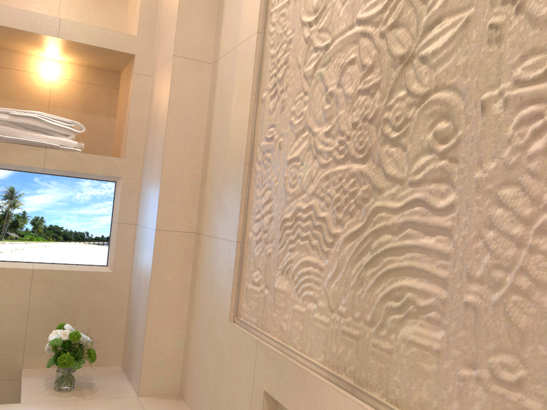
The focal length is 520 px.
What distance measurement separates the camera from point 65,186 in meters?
2.12

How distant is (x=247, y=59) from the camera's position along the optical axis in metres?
1.63

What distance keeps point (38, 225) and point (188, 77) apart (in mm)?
845

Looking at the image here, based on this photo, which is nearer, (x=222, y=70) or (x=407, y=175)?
(x=407, y=175)

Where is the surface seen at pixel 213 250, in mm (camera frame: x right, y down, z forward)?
(-201, 152, 1747)

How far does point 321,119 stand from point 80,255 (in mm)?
1351

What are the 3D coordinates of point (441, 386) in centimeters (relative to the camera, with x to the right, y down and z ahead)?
(26, 28, 81)

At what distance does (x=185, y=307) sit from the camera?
194 cm

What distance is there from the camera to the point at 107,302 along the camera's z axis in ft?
7.14

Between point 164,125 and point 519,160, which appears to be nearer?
point 519,160

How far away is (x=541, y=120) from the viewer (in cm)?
70

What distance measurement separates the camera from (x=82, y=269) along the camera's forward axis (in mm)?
2135

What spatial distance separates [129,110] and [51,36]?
0.41m

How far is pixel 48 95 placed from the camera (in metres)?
2.41

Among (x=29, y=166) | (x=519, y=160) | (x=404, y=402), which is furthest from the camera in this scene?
(x=29, y=166)

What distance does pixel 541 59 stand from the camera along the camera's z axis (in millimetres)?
705

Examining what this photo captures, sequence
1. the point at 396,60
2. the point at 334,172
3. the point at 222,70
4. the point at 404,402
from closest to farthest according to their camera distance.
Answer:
1. the point at 404,402
2. the point at 396,60
3. the point at 334,172
4. the point at 222,70

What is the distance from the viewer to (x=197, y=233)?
6.31ft

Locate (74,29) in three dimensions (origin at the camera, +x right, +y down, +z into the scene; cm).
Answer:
(-80, -71, 211)

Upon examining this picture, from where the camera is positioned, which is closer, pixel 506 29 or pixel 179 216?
pixel 506 29

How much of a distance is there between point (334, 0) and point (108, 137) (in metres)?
1.61

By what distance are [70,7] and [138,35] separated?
0.49 metres

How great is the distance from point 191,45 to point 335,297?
1225mm
